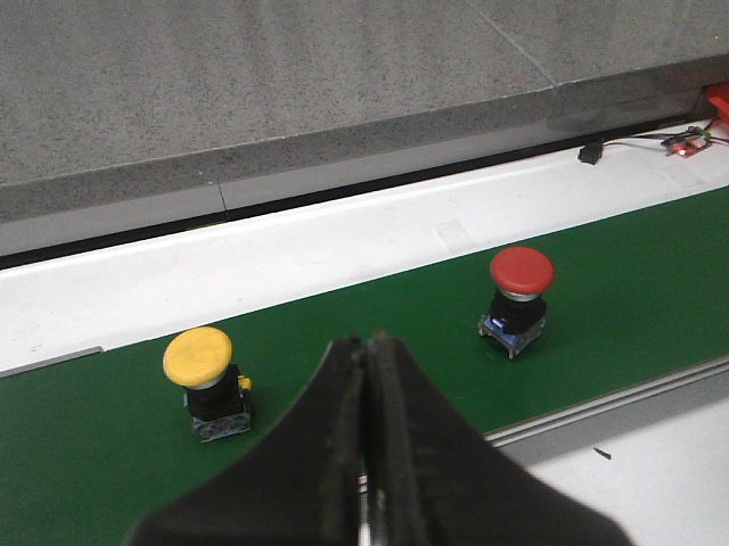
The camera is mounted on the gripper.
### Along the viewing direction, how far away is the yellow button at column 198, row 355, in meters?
0.310 meters

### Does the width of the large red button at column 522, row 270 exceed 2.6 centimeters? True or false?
true

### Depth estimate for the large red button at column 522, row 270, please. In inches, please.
13.4 inches

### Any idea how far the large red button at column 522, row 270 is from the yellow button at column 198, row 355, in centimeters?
19.5 centimeters

